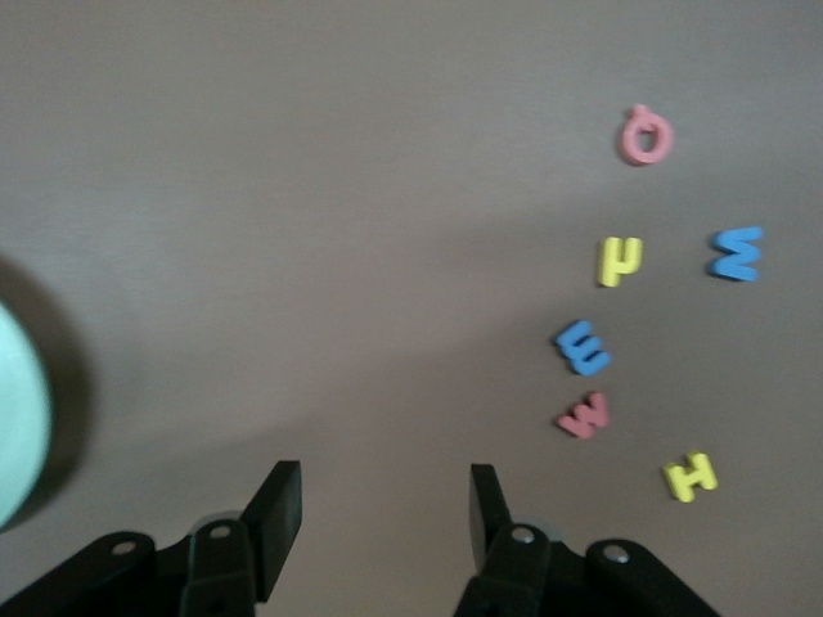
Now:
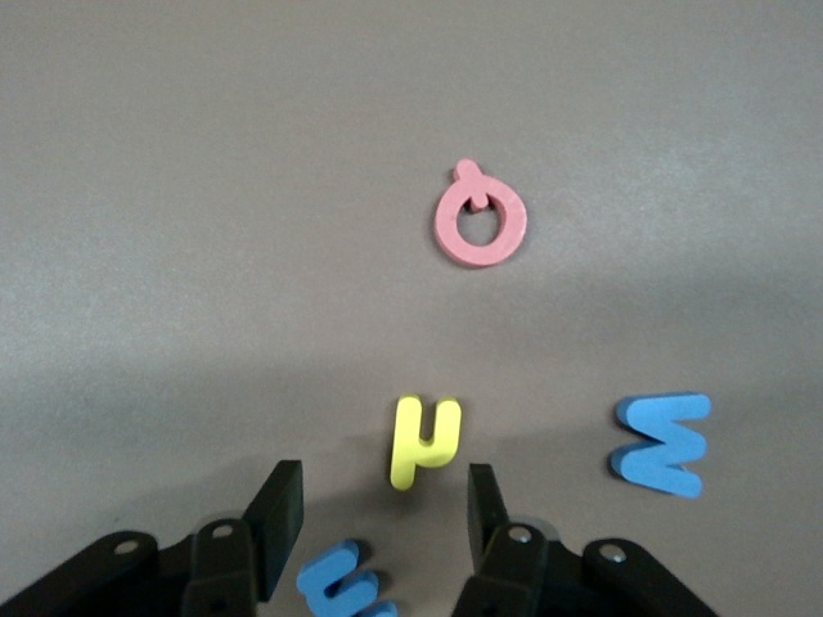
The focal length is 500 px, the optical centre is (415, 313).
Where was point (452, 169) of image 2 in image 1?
[627, 110]
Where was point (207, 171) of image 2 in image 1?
[499, 118]
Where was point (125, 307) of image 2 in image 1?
[459, 200]
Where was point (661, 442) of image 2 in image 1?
[736, 252]
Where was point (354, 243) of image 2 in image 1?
[579, 155]
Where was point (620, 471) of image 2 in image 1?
[713, 270]
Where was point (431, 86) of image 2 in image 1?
[617, 62]
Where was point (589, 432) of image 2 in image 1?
[700, 251]
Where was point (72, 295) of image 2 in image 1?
[429, 195]
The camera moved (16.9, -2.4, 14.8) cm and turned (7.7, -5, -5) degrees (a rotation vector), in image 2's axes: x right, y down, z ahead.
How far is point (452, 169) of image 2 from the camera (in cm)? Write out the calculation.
Same point in image 1: (627, 110)
Lens distortion: small
Without the rotation = (627, 110) rotated by (-7.7, 5, 5) degrees = (684, 199)
Shift in x = 684 - 452 = 232 px
Pixels from centre = 684 - 415 = 269 px
Depth = (focal length * move right - pixels from centre * move ahead) / shift = (500 * 16.9 - 269 * 14.8) / 232 = (8450 - 3981.2) / 232 = 4468.8 / 232 = 19.3 cm
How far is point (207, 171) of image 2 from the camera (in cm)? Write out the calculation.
Same point in image 1: (499, 118)
Lens distortion: small
Without the rotation = (499, 118) rotated by (-7.7, 5, 5) degrees = (554, 199)
Shift in x = 554 - 207 = 347 px
Pixels from centre = 554 - 415 = 139 px
Depth = (focal length * move right - pixels from centre * move ahead) / shift = (500 * 16.9 - 139 * 14.8) / 347 = (8450 - 2057.2) / 347 = 6392.8 / 347 = 18.4 cm
